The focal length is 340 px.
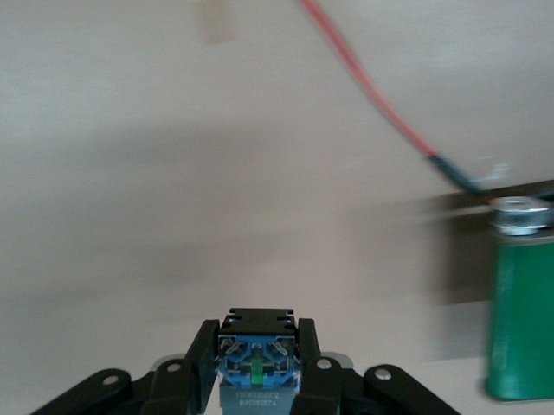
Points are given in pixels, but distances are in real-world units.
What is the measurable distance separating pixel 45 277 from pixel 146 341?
0.12 m

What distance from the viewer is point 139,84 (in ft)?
0.86

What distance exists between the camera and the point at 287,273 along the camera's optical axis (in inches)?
12.67

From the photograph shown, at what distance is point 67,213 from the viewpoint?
0.30 m

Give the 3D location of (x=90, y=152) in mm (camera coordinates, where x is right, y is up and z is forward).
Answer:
(-161, 50, 283)

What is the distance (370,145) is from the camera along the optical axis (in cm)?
27.8

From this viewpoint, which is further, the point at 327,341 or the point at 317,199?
the point at 327,341

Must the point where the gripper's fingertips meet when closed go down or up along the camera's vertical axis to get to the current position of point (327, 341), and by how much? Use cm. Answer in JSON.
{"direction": "down", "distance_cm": 7.5}

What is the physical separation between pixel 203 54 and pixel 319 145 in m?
0.12

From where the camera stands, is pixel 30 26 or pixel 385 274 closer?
pixel 30 26

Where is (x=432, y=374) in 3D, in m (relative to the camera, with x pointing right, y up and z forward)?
(0.168, -0.180, 0.365)

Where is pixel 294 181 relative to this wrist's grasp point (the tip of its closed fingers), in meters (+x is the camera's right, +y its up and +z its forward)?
(0.023, 0.088, 0.126)

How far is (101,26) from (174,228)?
0.555 feet

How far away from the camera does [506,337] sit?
26.3cm

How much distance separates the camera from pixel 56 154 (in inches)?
11.15

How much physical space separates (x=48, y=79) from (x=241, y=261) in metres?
0.22

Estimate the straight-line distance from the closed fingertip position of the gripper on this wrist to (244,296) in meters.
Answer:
0.17

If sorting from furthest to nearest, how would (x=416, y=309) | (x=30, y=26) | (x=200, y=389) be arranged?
(x=416, y=309) → (x=30, y=26) → (x=200, y=389)

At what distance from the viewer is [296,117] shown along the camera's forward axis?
271 mm

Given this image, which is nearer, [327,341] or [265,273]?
[265,273]

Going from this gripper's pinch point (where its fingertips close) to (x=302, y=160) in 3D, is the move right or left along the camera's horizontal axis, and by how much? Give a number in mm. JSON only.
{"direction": "right", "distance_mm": 30}

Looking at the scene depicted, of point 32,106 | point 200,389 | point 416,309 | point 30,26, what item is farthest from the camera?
point 416,309

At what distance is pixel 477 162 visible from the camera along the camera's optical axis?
282 mm

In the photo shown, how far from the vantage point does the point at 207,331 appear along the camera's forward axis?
0.15m

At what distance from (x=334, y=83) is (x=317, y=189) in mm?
88

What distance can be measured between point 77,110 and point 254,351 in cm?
24.7

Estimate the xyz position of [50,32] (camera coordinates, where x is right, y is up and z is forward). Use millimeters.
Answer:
(-173, 135, 251)
